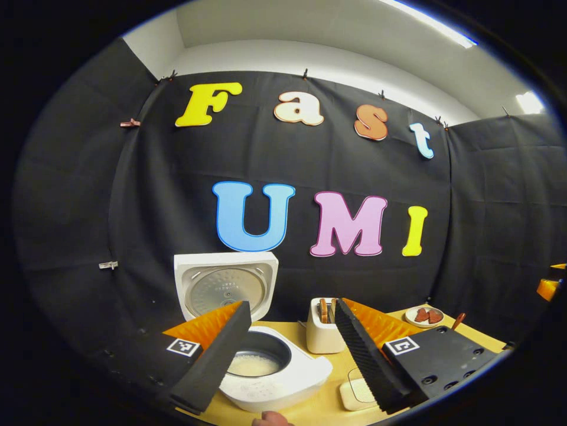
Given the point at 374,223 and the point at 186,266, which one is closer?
the point at 186,266

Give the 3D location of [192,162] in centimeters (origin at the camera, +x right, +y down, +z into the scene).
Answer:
(-38.7, -24.6, 71.5)

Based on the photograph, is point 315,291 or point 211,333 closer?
point 211,333

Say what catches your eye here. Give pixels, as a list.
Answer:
- open rice cooker (264, 370)

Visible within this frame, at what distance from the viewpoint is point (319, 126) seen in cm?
79.0

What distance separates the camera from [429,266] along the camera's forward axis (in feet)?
2.762

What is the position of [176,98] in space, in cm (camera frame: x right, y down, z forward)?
(-56.6, -68.6, 70.0)

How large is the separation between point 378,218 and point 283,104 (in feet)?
2.489

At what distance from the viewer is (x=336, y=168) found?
2.589ft

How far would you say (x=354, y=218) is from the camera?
0.778 m

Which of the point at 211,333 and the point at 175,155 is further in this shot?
the point at 175,155

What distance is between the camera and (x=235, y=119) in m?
0.740

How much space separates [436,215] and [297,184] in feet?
2.865

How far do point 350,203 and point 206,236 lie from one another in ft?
2.070

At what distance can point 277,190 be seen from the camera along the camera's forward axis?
757 millimetres

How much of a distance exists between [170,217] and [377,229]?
910 mm

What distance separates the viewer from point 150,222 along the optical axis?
68.0 cm

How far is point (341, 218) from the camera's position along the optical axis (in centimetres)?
76.5
